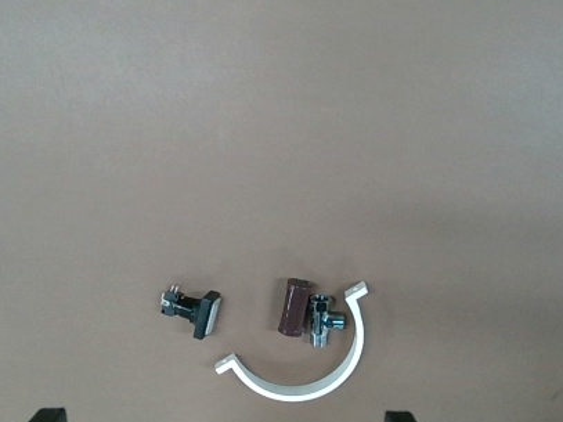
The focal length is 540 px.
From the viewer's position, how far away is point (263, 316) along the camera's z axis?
623 millimetres

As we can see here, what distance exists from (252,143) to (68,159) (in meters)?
0.21

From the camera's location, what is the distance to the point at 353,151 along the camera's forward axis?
0.59 m

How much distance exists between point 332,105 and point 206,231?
0.645 feet

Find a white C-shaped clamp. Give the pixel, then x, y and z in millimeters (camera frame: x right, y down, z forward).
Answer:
[321,388], at (46, 206, 617)

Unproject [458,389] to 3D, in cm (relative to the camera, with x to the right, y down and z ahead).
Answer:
(21.0, 21.3, 63.5)

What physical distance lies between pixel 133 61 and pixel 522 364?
0.56 meters

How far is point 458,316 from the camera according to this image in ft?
2.04

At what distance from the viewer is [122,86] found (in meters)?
0.58

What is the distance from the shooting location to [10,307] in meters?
0.62

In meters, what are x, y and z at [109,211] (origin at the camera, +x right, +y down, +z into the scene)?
(-0.196, 0.000, 0.604)

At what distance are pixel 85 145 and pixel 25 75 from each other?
0.10m

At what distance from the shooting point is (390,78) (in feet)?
1.91

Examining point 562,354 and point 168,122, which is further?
point 562,354

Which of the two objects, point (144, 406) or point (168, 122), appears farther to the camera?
point (144, 406)

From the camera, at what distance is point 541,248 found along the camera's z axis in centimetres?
60.8

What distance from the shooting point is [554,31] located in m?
0.57
